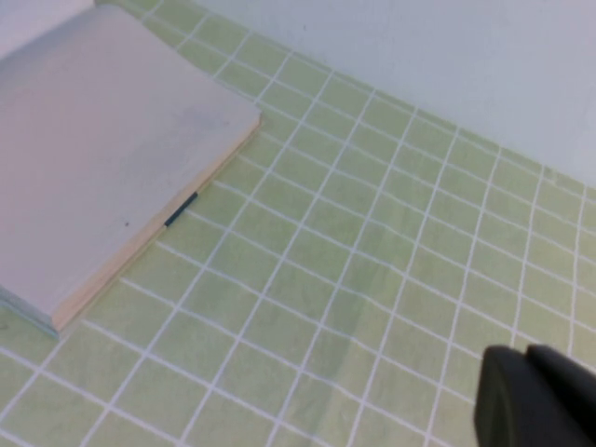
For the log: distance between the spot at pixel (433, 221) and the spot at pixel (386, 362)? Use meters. 0.154 m.
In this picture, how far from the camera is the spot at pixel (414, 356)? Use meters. 0.413 m.
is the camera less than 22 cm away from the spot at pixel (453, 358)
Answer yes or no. No.
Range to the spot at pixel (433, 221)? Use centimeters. 50.1 cm.
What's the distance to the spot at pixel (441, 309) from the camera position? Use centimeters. 44.6 cm.
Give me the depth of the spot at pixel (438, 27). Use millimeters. 527 mm.
